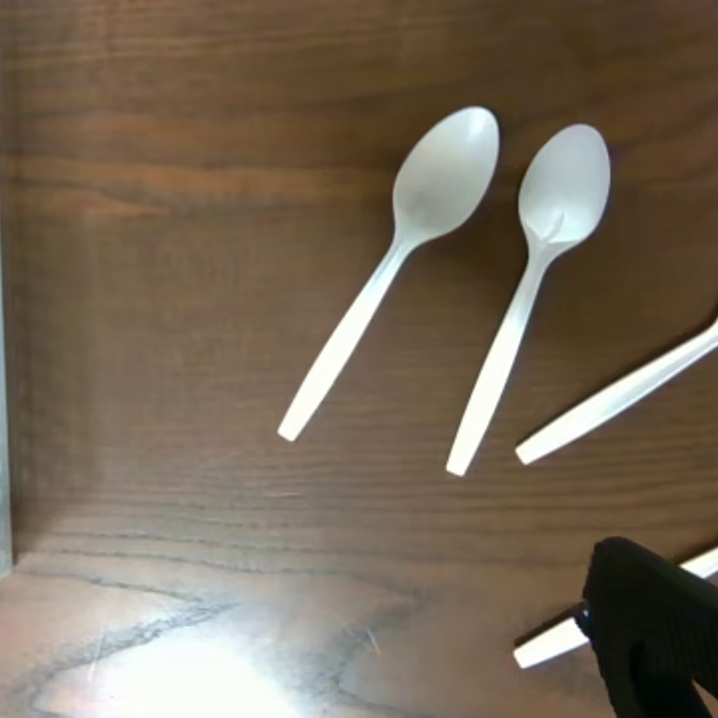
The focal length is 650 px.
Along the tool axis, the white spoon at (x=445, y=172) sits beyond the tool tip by 22 cm.
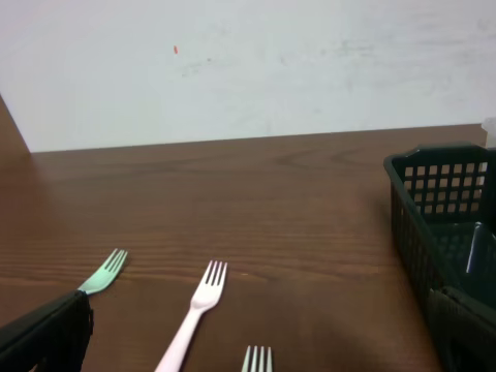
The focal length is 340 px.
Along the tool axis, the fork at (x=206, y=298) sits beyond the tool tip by 16 cm.
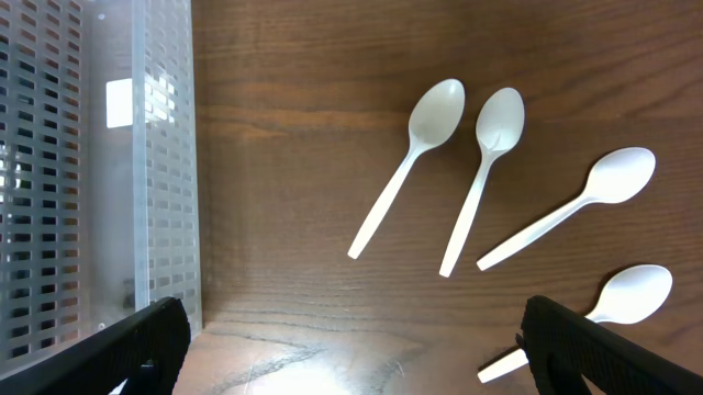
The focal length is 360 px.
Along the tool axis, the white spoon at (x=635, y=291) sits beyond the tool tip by 15 cm.
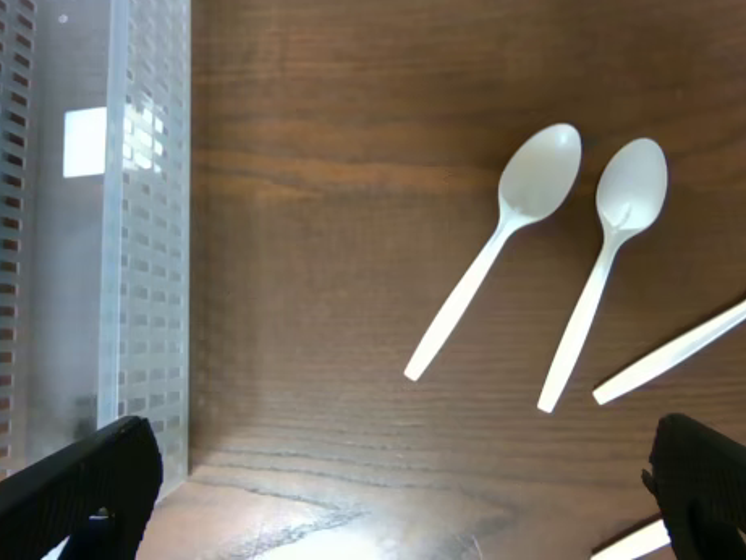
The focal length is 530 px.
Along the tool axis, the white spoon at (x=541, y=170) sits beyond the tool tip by 22 cm.
